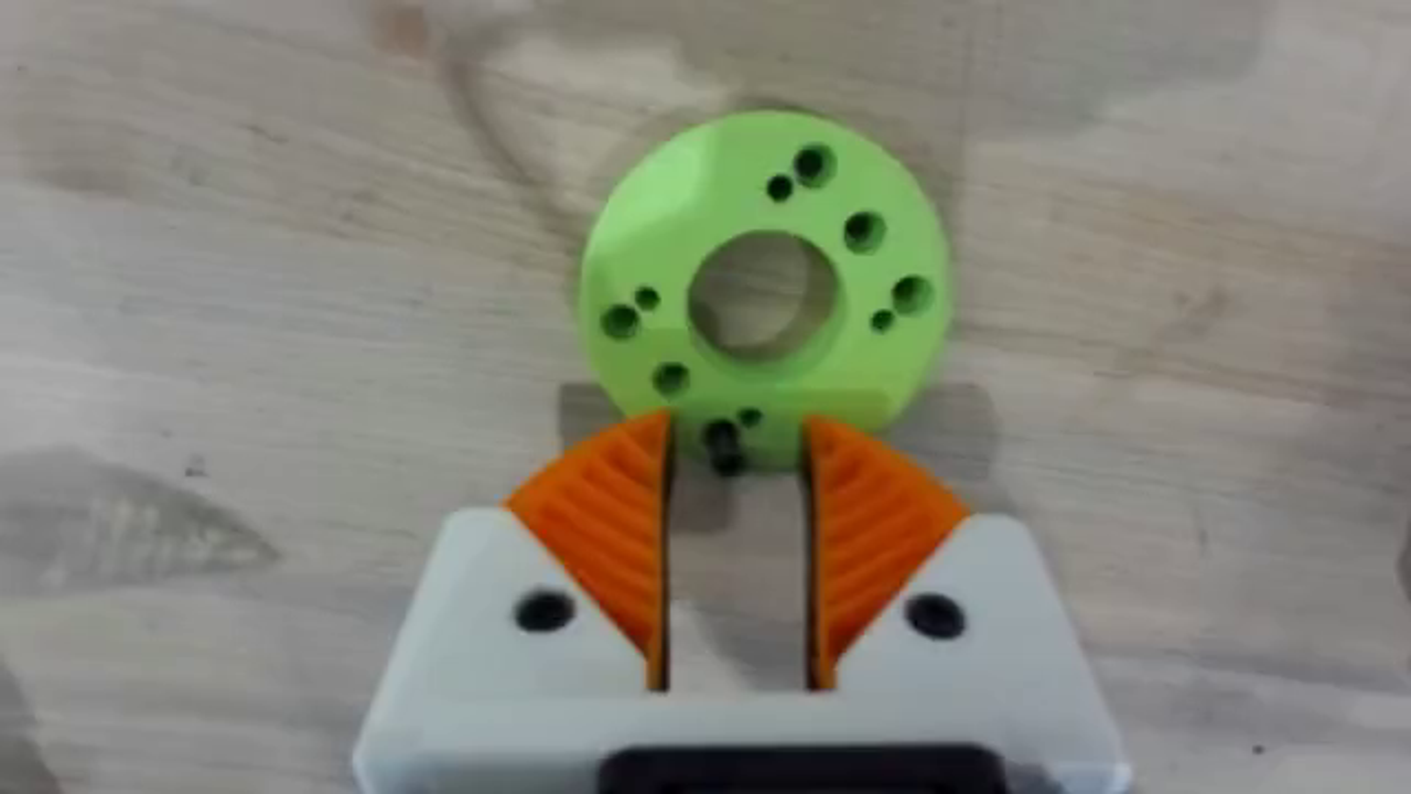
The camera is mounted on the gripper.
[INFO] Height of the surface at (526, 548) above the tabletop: 9.5 centimetres
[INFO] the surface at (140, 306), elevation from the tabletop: 0.0 centimetres
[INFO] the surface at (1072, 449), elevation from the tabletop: 0.0 centimetres
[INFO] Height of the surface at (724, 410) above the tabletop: 4.4 centimetres
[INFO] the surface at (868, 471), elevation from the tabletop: 7.4 centimetres
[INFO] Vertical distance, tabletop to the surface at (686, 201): 2.1 centimetres
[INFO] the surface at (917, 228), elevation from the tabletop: 2.0 centimetres
